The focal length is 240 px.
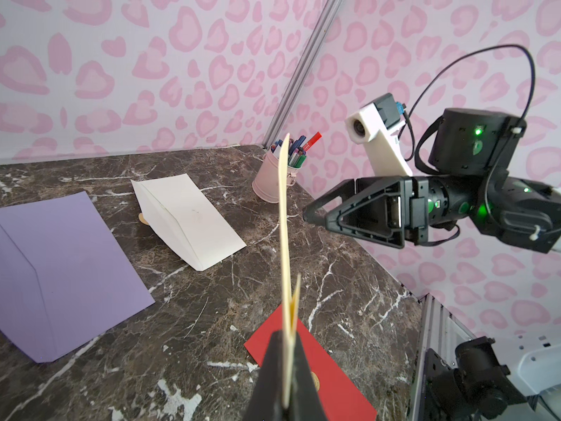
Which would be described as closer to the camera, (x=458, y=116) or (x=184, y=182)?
(x=458, y=116)

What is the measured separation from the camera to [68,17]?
335 millimetres

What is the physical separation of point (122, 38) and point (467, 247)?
896 mm

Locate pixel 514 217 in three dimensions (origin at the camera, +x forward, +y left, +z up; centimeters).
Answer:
(23.9, -24.2, -0.7)

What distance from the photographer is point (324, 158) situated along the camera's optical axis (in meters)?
0.82

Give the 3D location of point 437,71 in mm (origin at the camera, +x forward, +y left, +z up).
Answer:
(590, -400, 331)

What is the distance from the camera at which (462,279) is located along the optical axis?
0.67 meters

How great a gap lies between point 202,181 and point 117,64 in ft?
0.81

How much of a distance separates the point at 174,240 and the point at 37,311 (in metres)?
0.18

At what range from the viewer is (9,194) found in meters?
0.34

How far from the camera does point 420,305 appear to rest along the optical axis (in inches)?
25.47

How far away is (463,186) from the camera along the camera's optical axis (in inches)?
10.02

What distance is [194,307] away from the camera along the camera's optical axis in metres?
0.36

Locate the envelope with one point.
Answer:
(286, 237)

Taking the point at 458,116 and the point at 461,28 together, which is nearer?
the point at 458,116

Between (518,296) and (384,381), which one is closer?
(384,381)

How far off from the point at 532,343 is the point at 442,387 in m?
0.17

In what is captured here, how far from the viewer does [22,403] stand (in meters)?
0.22
